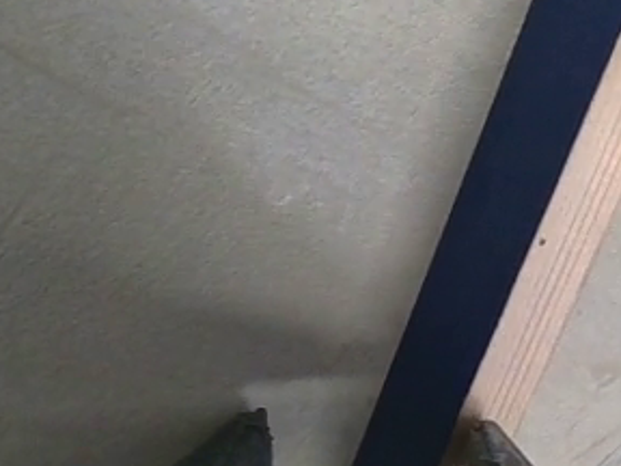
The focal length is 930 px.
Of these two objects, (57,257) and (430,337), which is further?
(430,337)

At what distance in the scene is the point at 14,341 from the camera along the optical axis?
0.408 ft

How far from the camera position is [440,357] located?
14.9 centimetres

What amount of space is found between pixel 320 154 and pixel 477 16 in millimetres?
30

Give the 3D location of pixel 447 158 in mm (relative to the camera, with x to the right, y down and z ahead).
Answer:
(22, -11, 143)

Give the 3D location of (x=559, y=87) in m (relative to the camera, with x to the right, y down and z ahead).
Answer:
(0.036, -0.021, 0.132)

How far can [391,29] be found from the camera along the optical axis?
0.422ft

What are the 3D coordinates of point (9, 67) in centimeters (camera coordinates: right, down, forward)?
(-3.3, -1.8, 10.9)

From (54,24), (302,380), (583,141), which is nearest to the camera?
(54,24)

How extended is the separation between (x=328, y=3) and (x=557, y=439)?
0.113m

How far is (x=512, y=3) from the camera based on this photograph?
0.135 m

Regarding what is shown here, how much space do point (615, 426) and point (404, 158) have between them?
0.319 ft

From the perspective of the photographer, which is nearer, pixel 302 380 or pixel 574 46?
pixel 574 46

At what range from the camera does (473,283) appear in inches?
5.66

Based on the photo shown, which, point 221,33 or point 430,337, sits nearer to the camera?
point 221,33

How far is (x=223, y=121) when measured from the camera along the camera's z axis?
124 mm

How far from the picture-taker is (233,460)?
0.391ft

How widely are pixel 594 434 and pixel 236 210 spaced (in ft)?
0.361

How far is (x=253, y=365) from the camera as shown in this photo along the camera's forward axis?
0.144m

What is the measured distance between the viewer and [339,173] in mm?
136

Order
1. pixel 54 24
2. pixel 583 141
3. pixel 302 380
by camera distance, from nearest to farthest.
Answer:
pixel 54 24, pixel 583 141, pixel 302 380
